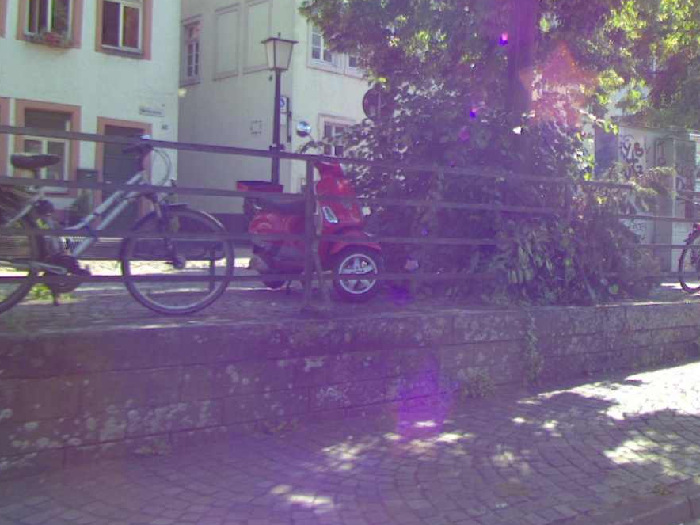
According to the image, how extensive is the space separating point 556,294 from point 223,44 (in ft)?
66.0

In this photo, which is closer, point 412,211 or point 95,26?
point 412,211

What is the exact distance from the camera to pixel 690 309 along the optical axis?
277 inches

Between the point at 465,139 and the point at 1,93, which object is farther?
the point at 1,93

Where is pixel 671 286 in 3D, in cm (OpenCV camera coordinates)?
(369, 27, 874)

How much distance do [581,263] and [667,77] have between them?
14.2m

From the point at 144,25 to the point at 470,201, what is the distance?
14.2 meters

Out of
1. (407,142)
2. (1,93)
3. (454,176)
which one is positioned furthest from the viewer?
(1,93)

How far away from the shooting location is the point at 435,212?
6.95 metres

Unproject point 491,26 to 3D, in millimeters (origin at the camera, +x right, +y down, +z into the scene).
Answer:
(1443, -2300, 7708)

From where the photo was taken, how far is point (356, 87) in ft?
78.4

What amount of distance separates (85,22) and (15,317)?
1503 cm

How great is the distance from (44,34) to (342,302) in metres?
14.1

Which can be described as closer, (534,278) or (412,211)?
(534,278)

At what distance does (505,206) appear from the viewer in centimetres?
639

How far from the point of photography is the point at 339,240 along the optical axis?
5.77 meters

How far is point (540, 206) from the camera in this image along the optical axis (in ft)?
21.9

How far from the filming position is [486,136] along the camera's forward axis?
22.2ft

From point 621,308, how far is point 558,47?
868 cm

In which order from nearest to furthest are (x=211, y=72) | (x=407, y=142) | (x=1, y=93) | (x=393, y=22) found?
(x=407, y=142) → (x=393, y=22) → (x=1, y=93) → (x=211, y=72)

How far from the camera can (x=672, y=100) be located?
18586 millimetres

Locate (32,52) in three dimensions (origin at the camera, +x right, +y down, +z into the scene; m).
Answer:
(-6.82, -4.39, 17.53)

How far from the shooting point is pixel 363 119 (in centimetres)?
729
